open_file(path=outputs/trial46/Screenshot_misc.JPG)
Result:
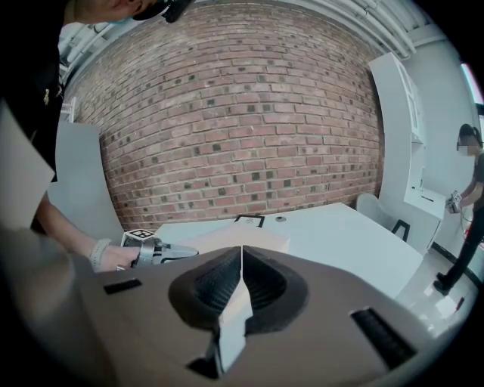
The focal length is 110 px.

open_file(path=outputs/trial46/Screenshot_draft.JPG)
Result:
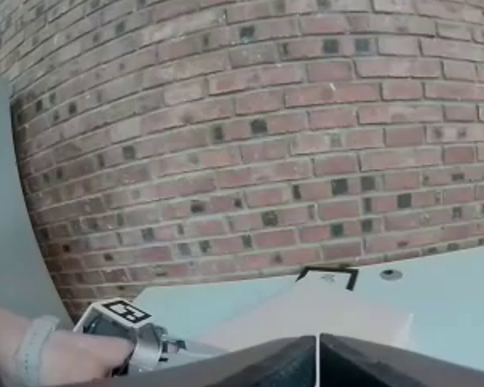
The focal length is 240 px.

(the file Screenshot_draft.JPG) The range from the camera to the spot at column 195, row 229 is 27 in.
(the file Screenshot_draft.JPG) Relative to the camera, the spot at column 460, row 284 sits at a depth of 15 in.
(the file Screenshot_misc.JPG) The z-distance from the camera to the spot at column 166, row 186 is 24 in.
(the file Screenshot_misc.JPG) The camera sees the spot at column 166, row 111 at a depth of 19 in.
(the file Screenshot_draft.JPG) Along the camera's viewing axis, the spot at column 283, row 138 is 23 in out.
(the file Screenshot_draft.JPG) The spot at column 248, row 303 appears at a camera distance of 23 in.
